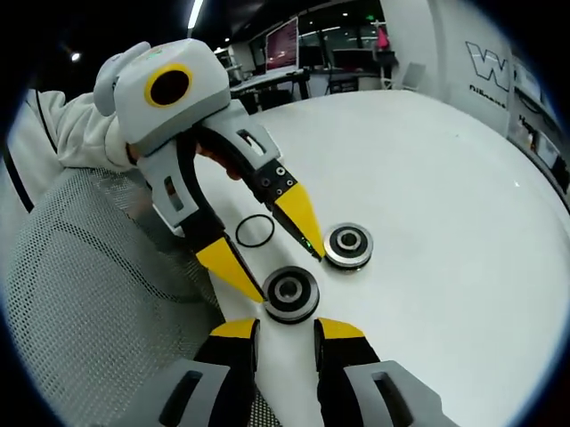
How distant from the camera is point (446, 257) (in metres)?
0.133

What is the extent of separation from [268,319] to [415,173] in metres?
0.259

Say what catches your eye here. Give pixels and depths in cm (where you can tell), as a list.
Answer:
- black rubber ring (239, 238)
- white table (427, 178): 20.7 cm

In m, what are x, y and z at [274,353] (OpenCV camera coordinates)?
(-0.009, 0.092, 0.116)

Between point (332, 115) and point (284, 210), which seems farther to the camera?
point (332, 115)

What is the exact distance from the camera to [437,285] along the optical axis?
120 mm

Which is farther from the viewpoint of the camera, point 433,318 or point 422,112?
point 422,112

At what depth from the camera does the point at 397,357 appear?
9.5 cm

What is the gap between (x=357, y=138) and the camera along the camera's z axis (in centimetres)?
30.1

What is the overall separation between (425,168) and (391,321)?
23.3cm

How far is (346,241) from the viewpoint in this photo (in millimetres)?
149

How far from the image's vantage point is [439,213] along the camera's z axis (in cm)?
16.7

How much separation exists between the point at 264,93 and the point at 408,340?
3310 mm

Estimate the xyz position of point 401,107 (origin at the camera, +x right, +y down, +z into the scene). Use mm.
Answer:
(373, -396, 443)

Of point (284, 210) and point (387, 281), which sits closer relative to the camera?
point (284, 210)

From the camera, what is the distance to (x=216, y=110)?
0.108 metres

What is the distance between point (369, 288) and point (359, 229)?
0.165 ft

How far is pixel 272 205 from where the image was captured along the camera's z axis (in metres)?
0.113
